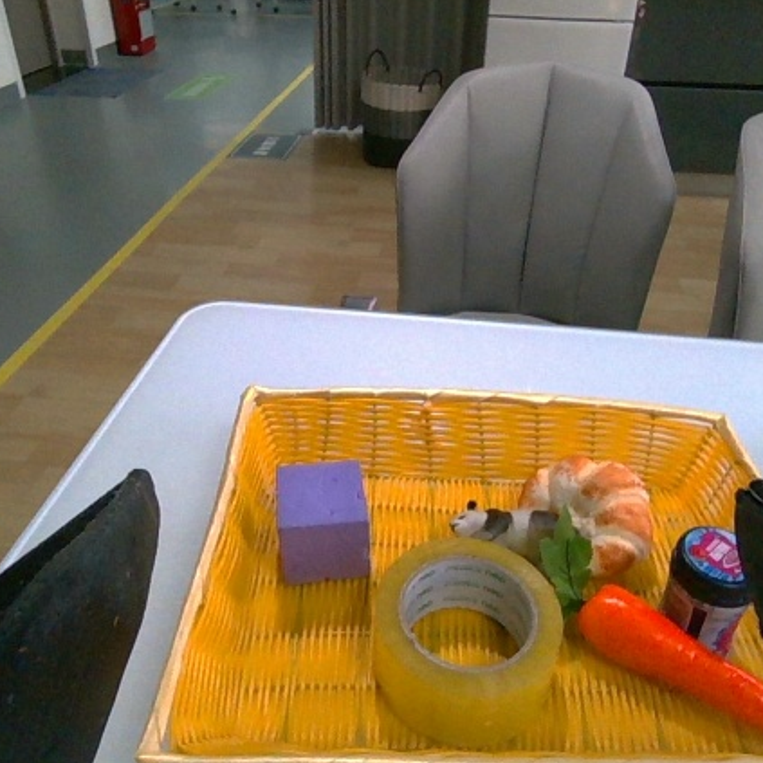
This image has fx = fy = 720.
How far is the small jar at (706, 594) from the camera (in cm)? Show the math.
Actual size ~ 6.4 cm
Opposite edges: (697, 637), (721, 530)
Size in pixels = sqrt((721 - 697)**2 + (637 - 530)**2) = 110 px
Distance from the camera = focal length * actual size / size in pixels = 720 * 6.4 / 110 = 41.9 cm
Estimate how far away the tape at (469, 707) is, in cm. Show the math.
Actual size ~ 10.4 cm
Opposite edges: (374, 643), (560, 643)
Size in pixels = 560 - 374 = 186 px
Distance from the camera = focal length * actual size / size in pixels = 720 * 10.4 / 186 = 40.3 cm
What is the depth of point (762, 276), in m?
0.991
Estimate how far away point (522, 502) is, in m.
0.536
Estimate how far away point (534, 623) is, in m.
0.412
